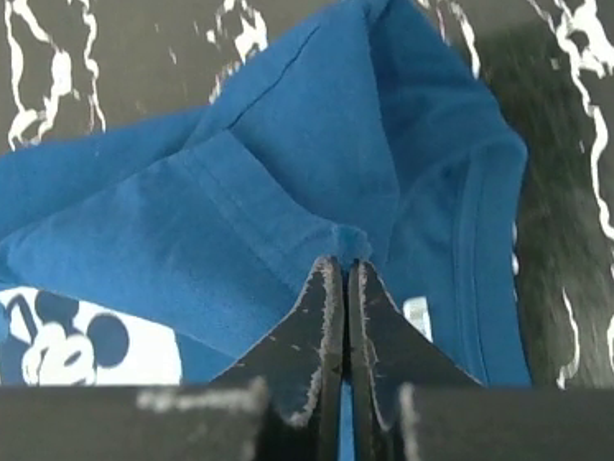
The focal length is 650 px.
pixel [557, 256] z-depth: 11.0 in.
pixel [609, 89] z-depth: 10.7 in.
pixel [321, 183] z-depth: 10.4 in.
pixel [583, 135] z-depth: 10.8 in.
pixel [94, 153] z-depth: 12.8 in.
